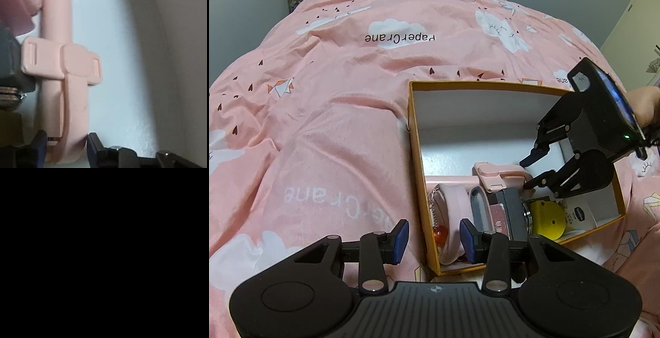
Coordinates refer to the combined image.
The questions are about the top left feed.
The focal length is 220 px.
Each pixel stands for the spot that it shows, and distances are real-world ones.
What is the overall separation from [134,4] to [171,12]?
0.045m

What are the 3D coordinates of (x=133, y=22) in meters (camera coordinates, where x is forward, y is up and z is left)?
(0.222, 0.063, -0.032)

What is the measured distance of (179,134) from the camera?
200 millimetres

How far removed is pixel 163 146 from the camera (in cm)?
19.8

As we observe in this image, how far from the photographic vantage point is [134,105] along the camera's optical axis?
0.671 feet

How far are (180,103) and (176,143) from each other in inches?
1.52

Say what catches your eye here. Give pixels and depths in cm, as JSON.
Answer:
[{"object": "pink folding holder", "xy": [56, 33], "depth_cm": 17.7}]

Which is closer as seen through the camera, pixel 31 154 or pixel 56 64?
pixel 31 154

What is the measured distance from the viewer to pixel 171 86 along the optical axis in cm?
21.0

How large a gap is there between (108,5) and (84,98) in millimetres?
112

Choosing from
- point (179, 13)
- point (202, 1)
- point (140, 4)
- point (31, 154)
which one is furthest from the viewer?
point (140, 4)

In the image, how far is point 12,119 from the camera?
0.154 meters

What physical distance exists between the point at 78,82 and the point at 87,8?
0.094 meters

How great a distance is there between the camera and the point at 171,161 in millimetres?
83

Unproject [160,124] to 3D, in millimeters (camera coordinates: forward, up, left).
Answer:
(202, -37, -54)

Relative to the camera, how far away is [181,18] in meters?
0.182

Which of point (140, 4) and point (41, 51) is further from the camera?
point (140, 4)

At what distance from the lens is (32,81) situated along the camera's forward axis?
6.20 inches
